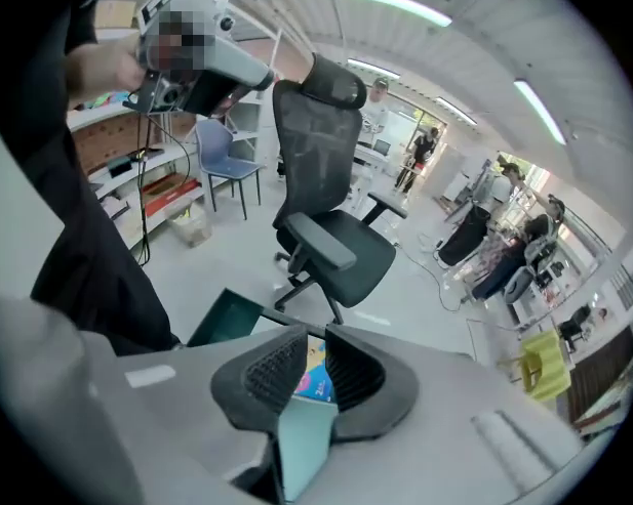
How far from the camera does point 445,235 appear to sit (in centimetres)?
244.7

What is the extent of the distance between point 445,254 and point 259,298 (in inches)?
81.23

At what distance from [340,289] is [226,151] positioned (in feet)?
5.16

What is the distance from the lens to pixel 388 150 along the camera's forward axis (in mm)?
3898

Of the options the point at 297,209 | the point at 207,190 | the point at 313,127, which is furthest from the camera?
the point at 207,190

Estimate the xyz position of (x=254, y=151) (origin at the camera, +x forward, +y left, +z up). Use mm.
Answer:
(1848, 863, 1417)

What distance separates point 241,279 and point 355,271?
2.514 ft

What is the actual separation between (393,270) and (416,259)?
48.4cm

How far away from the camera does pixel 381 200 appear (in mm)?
760

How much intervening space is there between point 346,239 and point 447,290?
60.93 inches

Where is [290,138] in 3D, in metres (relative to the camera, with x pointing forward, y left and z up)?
(0.449, 0.087, 0.384)

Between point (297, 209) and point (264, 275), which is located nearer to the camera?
point (297, 209)

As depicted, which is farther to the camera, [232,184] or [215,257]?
[232,184]

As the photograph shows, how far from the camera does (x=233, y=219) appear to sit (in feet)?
4.36

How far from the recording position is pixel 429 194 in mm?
4257

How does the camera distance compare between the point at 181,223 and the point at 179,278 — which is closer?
the point at 179,278

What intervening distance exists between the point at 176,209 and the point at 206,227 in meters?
0.36

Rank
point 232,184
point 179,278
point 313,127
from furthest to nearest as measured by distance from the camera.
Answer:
point 232,184 → point 179,278 → point 313,127

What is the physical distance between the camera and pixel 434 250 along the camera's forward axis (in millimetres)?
1842

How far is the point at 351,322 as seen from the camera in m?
0.97

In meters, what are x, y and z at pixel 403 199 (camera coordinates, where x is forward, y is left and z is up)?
(3.082, -1.945, 1.186)

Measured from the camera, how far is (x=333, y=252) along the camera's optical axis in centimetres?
38.9

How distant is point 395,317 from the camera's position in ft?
3.49
